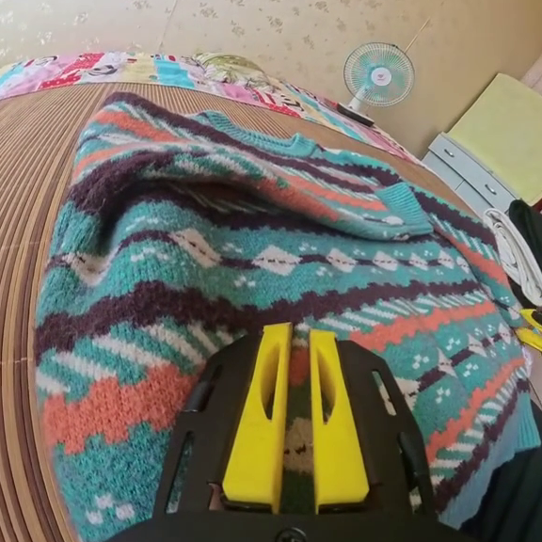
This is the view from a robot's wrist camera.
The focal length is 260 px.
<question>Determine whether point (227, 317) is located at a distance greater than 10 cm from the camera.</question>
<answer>Yes.</answer>
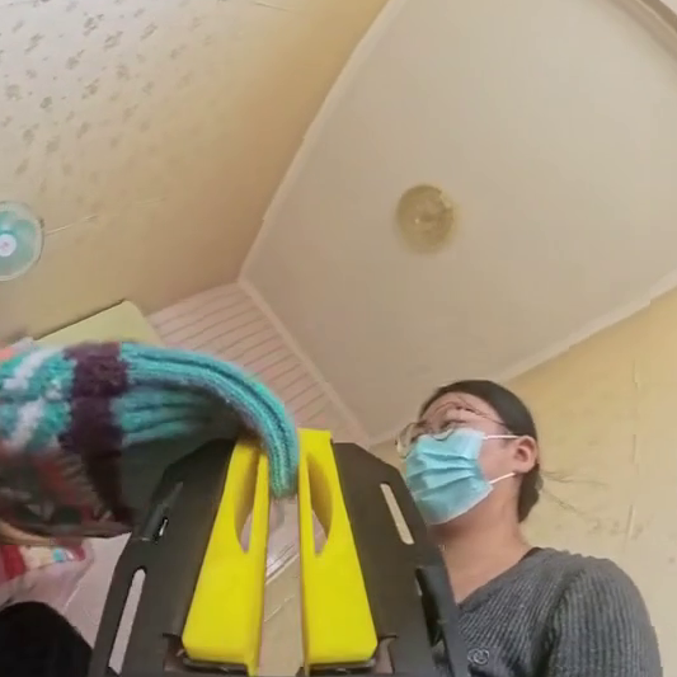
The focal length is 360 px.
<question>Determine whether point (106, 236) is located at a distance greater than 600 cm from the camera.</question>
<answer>No.</answer>
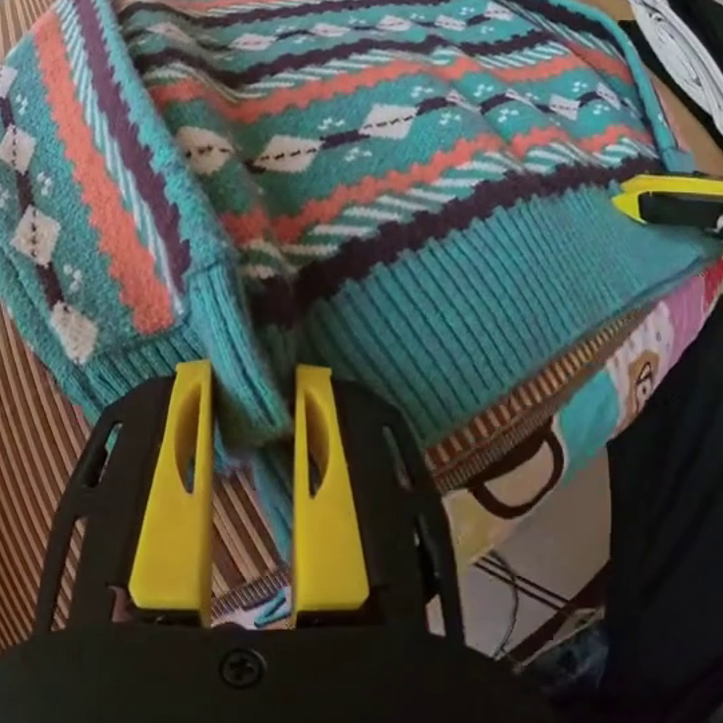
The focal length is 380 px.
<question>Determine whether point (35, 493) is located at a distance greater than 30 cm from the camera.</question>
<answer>No.</answer>
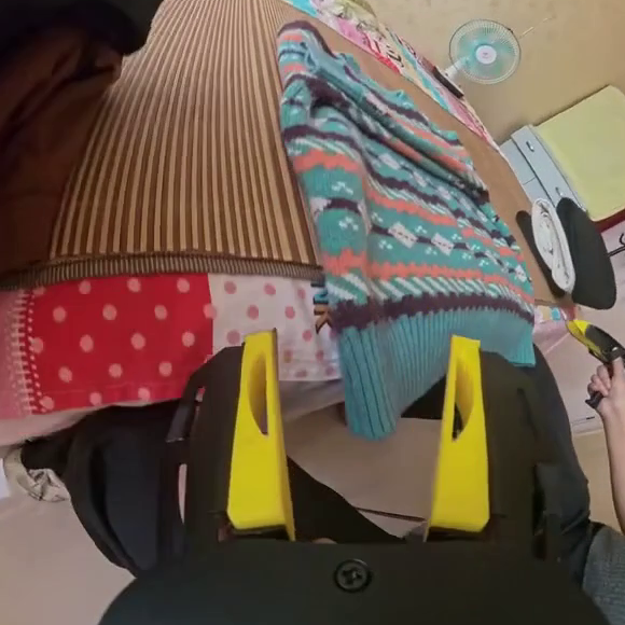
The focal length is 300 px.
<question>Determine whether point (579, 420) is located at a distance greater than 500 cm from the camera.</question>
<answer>No.</answer>
